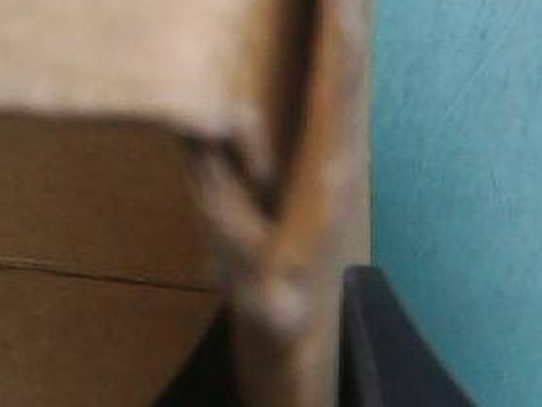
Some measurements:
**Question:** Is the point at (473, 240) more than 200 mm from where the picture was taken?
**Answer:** yes

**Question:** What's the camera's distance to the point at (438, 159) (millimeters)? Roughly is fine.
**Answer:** 336 mm

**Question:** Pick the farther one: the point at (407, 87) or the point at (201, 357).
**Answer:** the point at (407, 87)

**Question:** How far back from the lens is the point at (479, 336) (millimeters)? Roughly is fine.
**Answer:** 329 mm

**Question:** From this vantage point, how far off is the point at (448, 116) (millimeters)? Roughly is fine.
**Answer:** 337 mm

